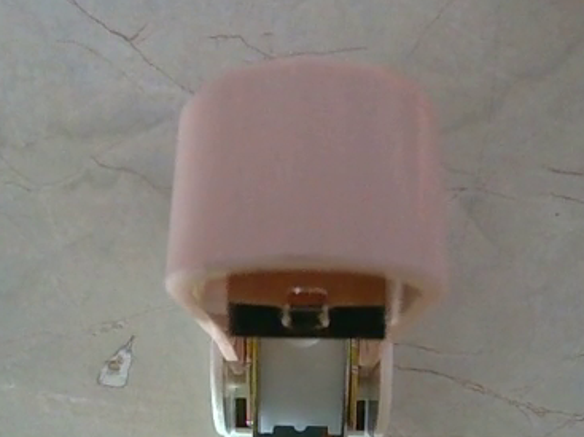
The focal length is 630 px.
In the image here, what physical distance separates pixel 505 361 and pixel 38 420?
0.091 m

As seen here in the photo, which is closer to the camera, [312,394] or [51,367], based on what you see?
[312,394]

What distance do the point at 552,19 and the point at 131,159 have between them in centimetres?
7.6

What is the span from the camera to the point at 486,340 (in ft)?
0.378

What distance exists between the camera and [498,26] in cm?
10.9

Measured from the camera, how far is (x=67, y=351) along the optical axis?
0.117 m

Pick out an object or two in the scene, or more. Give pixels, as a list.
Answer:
- stapler [307,188]

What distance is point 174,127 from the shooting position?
112 millimetres

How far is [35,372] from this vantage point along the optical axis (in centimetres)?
11.8

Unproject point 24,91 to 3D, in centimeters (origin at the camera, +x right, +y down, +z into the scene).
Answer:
(-4.7, -2.3, 11.2)

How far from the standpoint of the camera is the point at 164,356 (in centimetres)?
11.7

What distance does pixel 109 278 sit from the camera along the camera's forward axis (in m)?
0.115

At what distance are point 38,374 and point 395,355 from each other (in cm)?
6.9

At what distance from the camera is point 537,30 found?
0.358 feet

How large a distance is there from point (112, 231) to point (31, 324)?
25mm

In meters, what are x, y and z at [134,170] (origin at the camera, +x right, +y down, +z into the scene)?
(-0.028, -0.008, 0.113)
